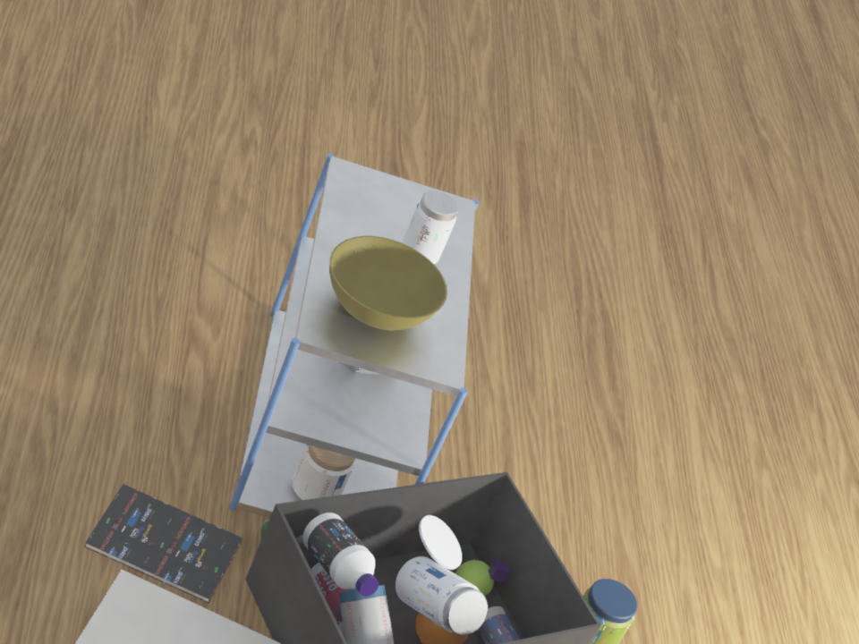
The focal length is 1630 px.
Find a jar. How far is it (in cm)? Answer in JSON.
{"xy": [441, 596], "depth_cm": 229.5}
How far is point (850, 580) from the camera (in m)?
2.87
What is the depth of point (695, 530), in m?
2.84
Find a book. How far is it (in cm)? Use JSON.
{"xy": [164, 543], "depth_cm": 241.1}
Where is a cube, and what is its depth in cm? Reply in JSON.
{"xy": [498, 571], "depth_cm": 249.0}
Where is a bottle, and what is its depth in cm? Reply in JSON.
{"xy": [341, 554], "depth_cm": 227.6}
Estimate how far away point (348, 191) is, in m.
2.62
